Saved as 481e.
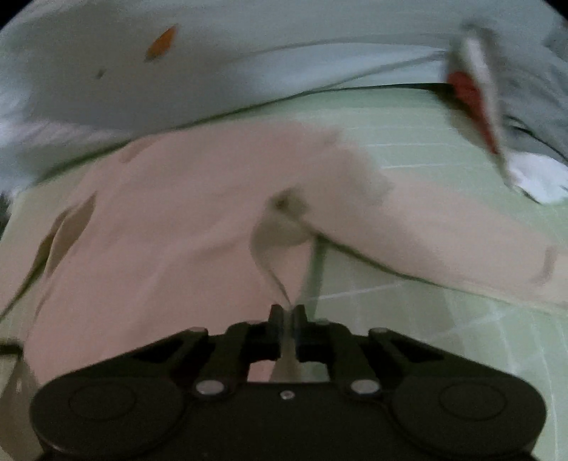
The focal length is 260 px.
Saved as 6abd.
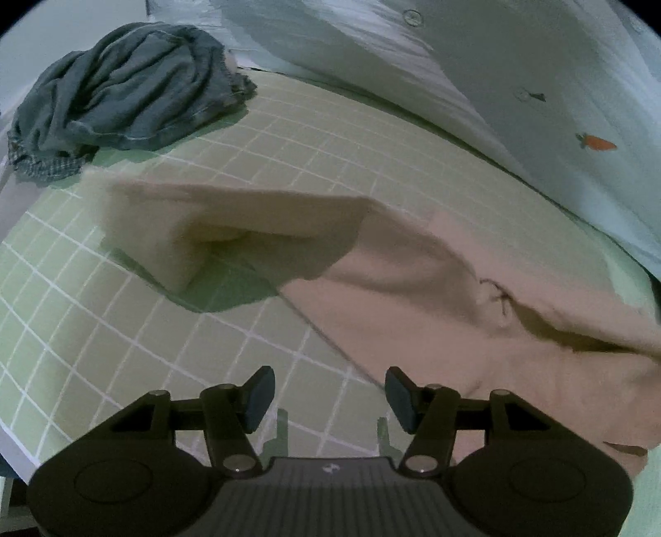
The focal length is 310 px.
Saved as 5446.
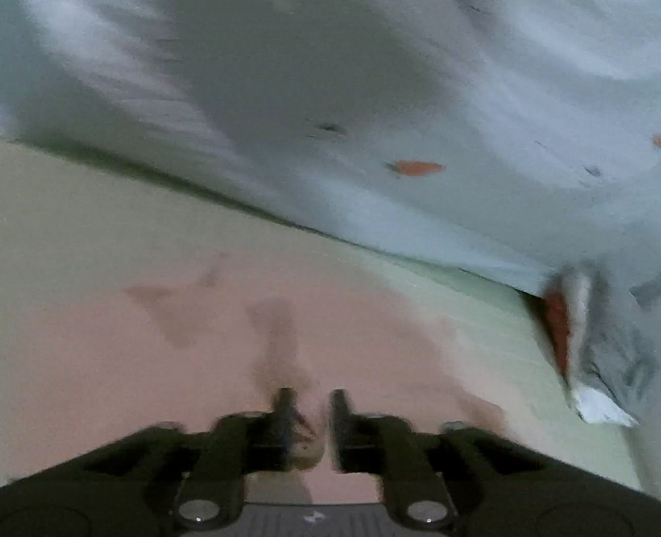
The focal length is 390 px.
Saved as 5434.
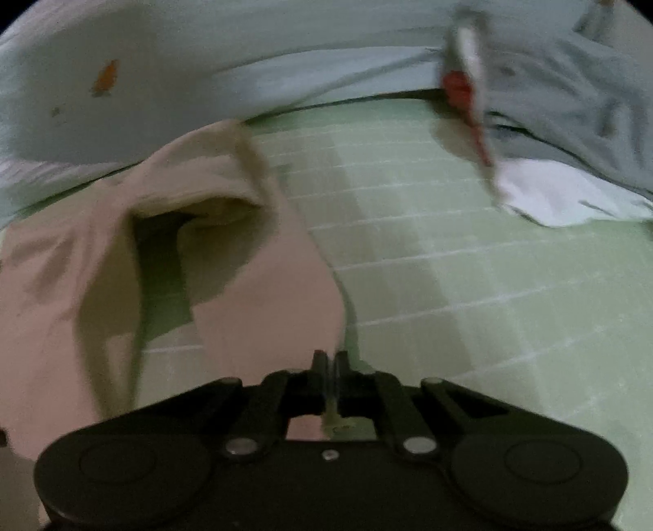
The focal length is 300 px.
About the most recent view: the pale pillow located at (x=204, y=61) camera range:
286 mm
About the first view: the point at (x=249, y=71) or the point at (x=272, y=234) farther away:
the point at (x=249, y=71)
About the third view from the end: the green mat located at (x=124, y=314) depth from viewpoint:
197 mm
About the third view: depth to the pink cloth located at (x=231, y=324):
349 mm
